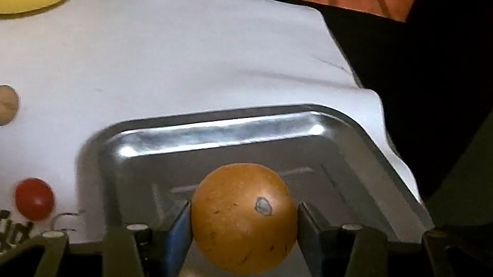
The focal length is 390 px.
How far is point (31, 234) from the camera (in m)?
0.189
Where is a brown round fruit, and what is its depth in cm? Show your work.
Position in the image: (242, 206)
Edge pixels: (244, 163), (244, 274)
Size in the image = 274 − 163 = 111 px
True size ≈ 4.6 cm
Distance from the camera = focal length × true size ÷ size in the image = 390 × 4.6 ÷ 111 = 16.2 cm
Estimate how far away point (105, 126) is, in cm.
27.3
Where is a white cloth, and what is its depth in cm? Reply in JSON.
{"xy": [149, 43], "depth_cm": 37.5}
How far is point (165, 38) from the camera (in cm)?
38.9
